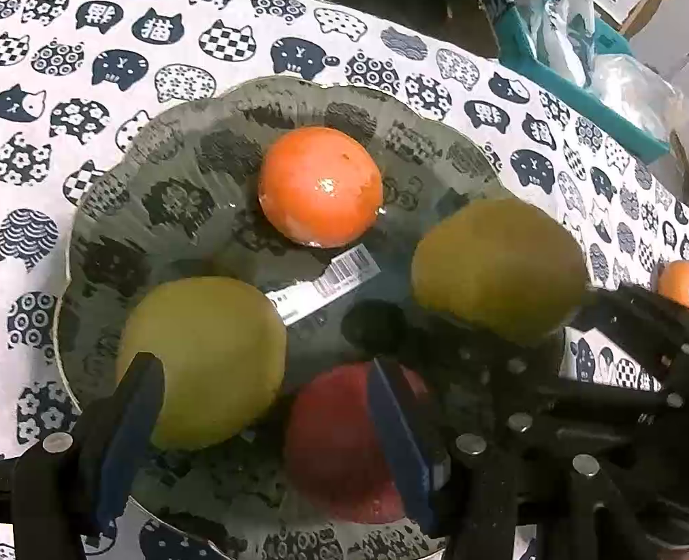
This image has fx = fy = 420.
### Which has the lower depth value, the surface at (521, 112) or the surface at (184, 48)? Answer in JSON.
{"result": "surface at (184, 48)"}

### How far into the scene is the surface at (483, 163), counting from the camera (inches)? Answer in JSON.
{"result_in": 9.0}

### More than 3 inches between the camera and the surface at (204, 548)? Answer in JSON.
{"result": true}

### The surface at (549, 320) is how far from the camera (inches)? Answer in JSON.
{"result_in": 6.0}

